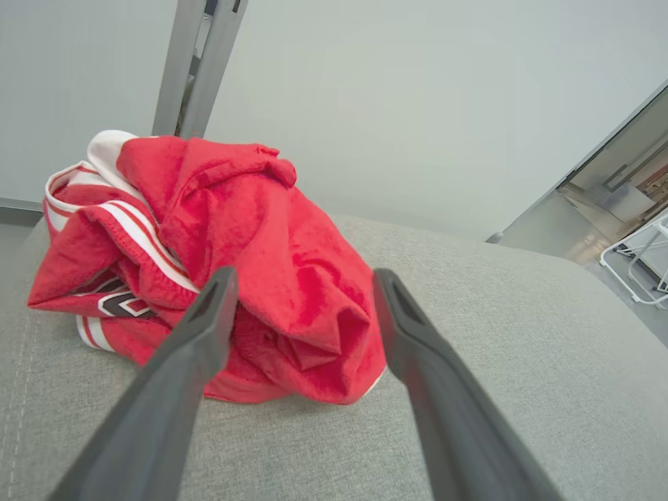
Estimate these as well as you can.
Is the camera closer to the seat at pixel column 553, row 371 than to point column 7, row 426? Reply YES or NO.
NO
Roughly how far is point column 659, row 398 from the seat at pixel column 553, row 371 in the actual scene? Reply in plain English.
Straight-line distance, point column 659, row 398 to the seat at pixel column 553, row 371: 24.5 centimeters.
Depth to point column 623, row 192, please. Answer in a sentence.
From where the picture was taken, point column 623, row 192 is about 377.2 centimeters away.
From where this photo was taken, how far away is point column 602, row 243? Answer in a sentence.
In this image, the depth of point column 602, row 243 is roughly 313.0 centimeters.
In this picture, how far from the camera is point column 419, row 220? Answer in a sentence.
The range from the camera to point column 419, row 220 is 92.5 centimeters.
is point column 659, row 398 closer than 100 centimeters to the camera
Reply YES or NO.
YES
